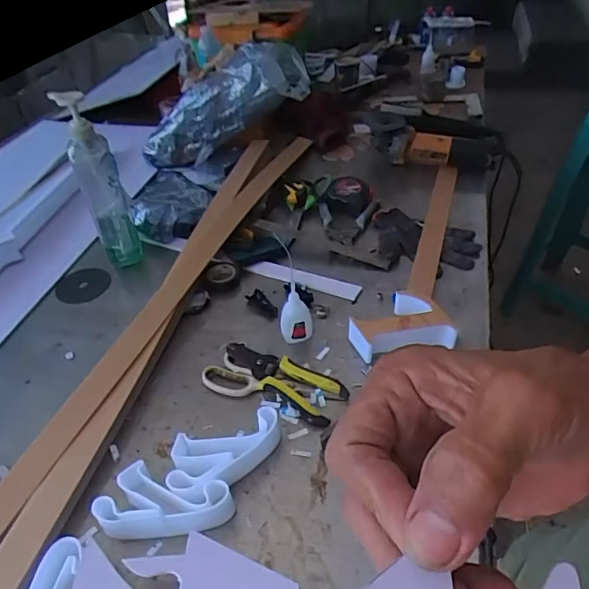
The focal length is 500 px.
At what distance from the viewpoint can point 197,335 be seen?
724 millimetres

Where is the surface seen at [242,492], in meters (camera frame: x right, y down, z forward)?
(-0.058, 0.220, 0.552)

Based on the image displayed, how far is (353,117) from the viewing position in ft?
4.133

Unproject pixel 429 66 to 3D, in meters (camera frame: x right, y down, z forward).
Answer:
(0.409, -0.692, 1.508)

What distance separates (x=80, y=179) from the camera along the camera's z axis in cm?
76.5

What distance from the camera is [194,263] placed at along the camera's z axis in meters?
0.852

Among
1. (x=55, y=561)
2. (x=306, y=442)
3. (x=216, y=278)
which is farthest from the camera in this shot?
(x=216, y=278)

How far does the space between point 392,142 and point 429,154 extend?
0.087 metres

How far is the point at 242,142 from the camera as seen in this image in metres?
1.138

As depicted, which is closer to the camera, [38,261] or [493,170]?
[38,261]

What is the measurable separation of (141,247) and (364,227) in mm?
404

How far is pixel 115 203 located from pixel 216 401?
0.373m

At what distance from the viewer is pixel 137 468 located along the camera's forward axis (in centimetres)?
53.9

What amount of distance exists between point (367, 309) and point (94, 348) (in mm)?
411

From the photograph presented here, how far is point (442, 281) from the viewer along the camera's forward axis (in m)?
0.789

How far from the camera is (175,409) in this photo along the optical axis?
0.639 metres

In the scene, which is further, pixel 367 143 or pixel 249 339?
pixel 367 143

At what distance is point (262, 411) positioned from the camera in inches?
23.15

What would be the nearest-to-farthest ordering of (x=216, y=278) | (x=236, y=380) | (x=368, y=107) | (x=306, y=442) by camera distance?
(x=306, y=442) < (x=236, y=380) < (x=216, y=278) < (x=368, y=107)

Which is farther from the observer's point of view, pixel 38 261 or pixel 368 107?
pixel 368 107

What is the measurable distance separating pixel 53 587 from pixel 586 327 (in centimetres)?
189.2

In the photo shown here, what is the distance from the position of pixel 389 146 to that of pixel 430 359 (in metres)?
0.958

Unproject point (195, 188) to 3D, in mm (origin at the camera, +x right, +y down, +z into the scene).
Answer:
(-198, -213, 1001)
